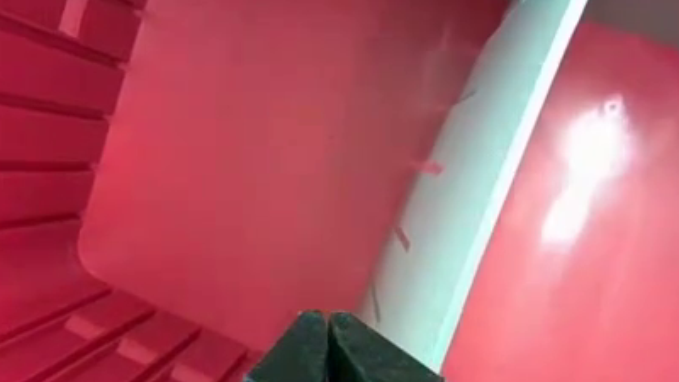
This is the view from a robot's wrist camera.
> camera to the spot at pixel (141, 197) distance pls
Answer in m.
0.331
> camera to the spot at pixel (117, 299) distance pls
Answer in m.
0.316
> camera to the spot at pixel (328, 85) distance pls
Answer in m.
0.317
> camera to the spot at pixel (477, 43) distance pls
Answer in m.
0.303
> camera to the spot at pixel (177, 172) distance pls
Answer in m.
0.329
